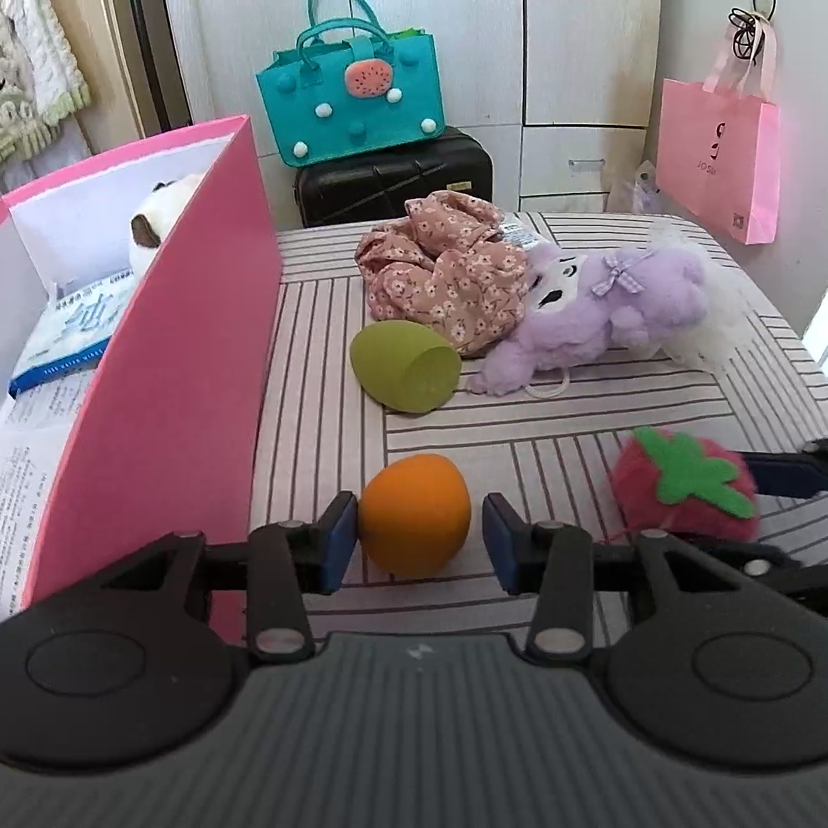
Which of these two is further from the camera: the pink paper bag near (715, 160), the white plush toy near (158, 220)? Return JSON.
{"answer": "pink paper bag"}
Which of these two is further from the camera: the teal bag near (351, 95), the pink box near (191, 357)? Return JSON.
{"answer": "teal bag"}
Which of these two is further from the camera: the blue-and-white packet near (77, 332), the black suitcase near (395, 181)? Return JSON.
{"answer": "black suitcase"}
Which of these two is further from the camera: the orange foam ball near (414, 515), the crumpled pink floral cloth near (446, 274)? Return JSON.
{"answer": "crumpled pink floral cloth"}
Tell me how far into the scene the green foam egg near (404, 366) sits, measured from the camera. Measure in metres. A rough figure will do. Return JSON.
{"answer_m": 0.20}
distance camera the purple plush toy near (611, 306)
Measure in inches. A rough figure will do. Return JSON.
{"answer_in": 8}
